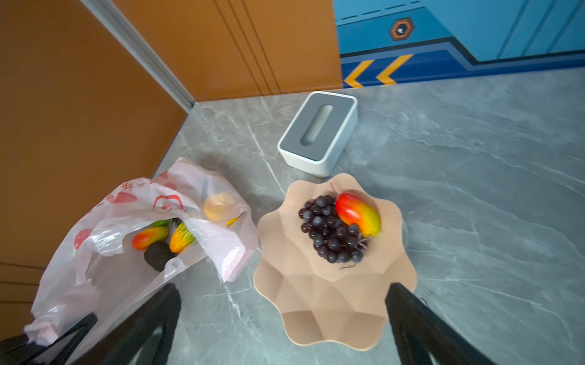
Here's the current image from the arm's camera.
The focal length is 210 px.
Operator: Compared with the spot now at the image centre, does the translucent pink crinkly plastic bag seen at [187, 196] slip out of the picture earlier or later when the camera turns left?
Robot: Later
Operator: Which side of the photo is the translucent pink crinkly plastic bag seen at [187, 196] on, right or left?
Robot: Left
